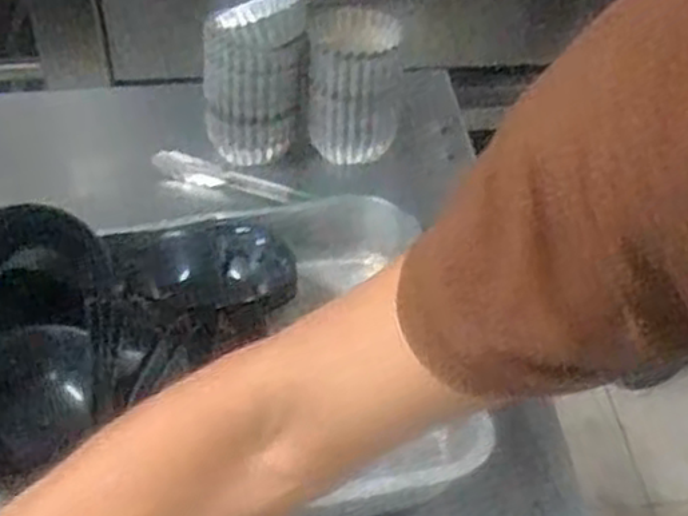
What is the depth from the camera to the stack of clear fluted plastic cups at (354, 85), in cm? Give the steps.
Edge pixels: (354, 5), (352, 167)
Actual span across the view ≈ 17.5 cm
Span in pixels = √((354 − 352)² + (167 − 5)²) = 162 px
Focal length ≈ 950 px
Depth = focal length × actual span / span in pixels = 950 × 17.5 / 162 = 102.6 cm
